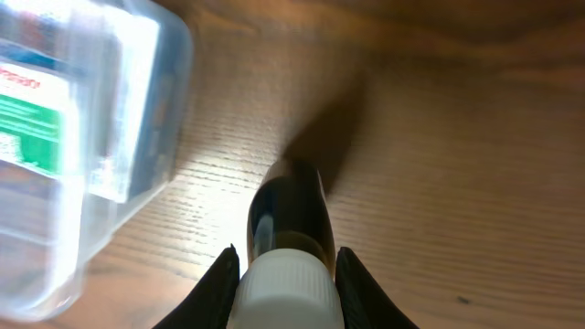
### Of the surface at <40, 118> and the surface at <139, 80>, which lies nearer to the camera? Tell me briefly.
The surface at <40, 118> is the nearer one.

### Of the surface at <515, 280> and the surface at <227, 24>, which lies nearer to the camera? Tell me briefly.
The surface at <227, 24> is the nearer one.

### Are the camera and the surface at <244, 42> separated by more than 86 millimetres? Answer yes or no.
Yes.

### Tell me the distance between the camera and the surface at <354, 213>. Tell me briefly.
Maybe 191 millimetres.

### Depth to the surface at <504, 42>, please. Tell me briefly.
The surface at <504, 42> sits about 158 millimetres away.

